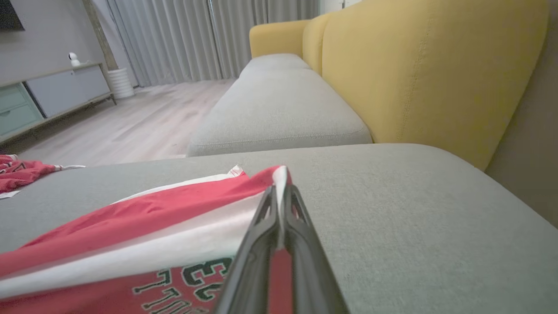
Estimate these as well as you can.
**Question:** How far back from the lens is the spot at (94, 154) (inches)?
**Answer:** 57.0 inches

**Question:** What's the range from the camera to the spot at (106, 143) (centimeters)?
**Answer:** 159.6 centimeters

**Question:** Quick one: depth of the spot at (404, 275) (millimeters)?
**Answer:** 206 millimeters

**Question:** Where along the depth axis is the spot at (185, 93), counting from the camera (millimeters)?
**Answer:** 2781 millimeters

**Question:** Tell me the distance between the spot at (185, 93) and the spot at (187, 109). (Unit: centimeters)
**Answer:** 79.0 centimeters

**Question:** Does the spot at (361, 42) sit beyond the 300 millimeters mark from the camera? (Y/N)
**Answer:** Y

